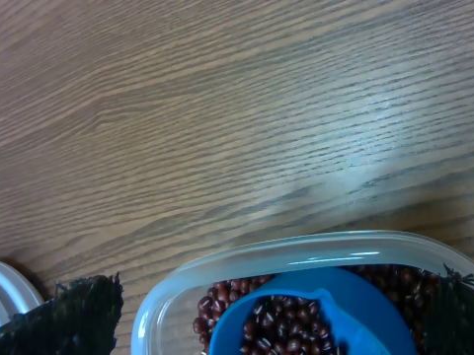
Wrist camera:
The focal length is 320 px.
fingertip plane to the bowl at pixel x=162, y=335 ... 0.034 m
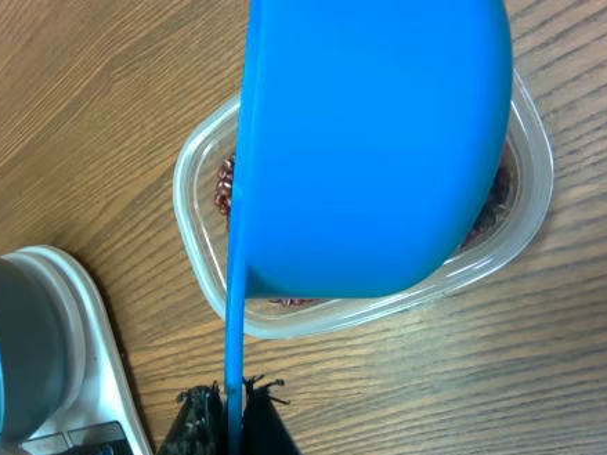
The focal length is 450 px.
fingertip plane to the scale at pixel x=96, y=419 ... 0.195 m
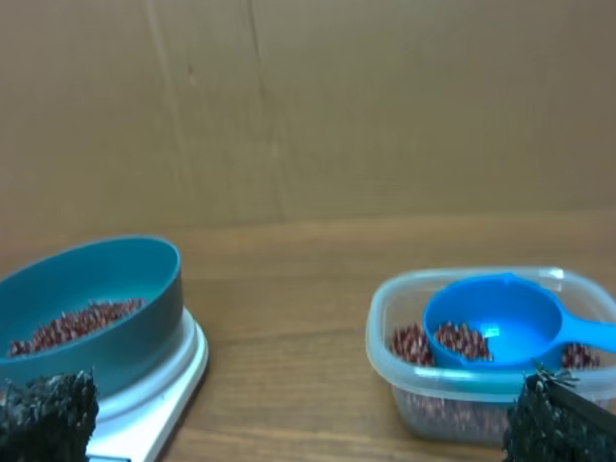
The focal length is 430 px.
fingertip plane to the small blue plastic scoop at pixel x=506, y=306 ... 0.196 m
